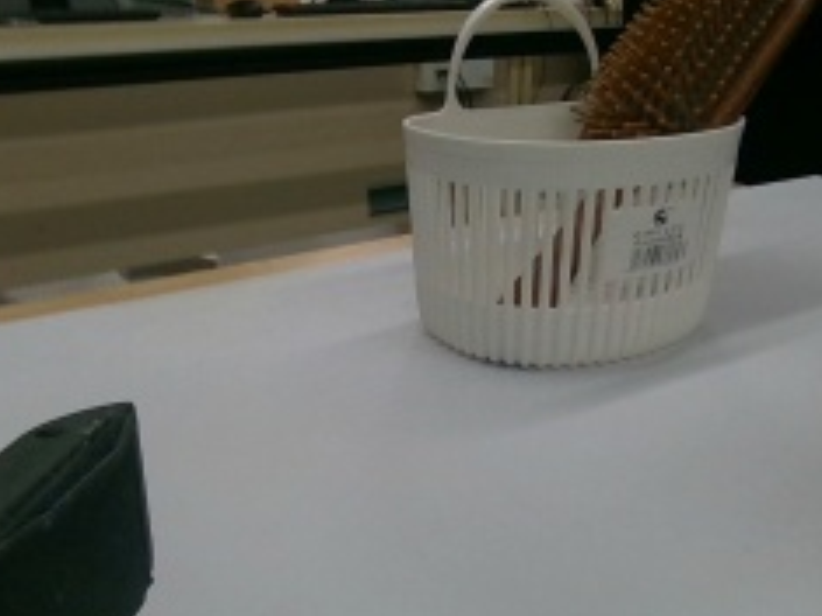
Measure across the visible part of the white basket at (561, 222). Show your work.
Real span ≈ 14.4 cm
Edge pixels: (408, 152), (723, 218)
Span in pixels = √((723 - 408)² + (218 - 152)²) = 322 px
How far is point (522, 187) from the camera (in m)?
0.30
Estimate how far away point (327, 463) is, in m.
0.28
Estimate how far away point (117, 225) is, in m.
1.40
